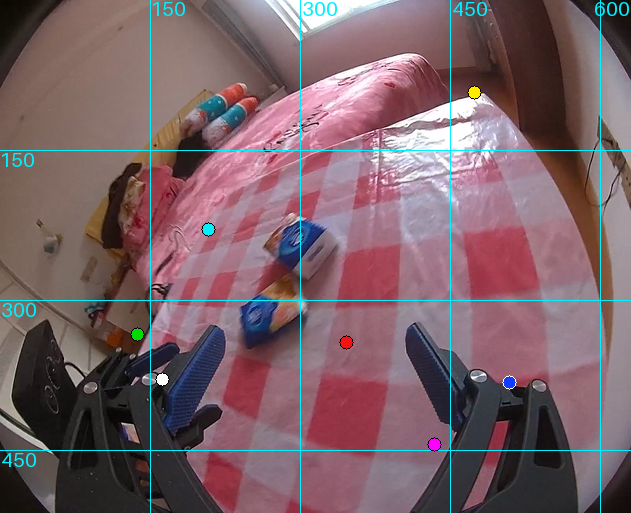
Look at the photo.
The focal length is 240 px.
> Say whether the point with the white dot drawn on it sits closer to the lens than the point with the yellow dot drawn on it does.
yes
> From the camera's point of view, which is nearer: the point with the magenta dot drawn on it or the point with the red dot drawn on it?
point with the magenta dot drawn on it
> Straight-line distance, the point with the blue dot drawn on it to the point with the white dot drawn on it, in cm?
17.9
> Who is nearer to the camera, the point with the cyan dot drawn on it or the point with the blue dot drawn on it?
point with the blue dot drawn on it
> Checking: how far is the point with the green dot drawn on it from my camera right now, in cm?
161.7
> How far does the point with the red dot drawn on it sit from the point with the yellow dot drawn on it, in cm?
201.2
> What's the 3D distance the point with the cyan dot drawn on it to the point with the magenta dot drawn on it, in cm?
53.0
